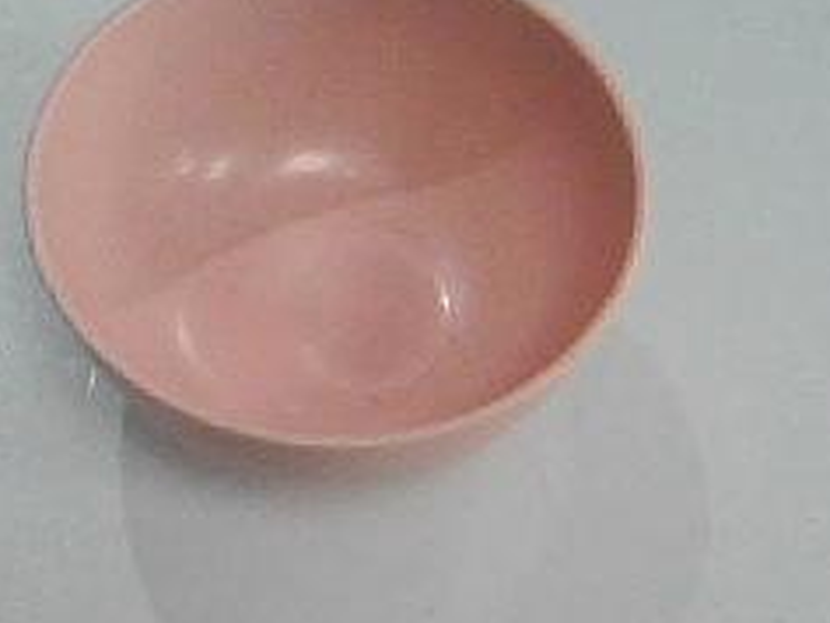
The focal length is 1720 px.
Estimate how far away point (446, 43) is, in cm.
40.5
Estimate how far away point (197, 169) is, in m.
0.41
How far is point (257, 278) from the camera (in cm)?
41.9
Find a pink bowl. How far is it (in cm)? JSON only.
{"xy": [334, 180], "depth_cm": 41.9}
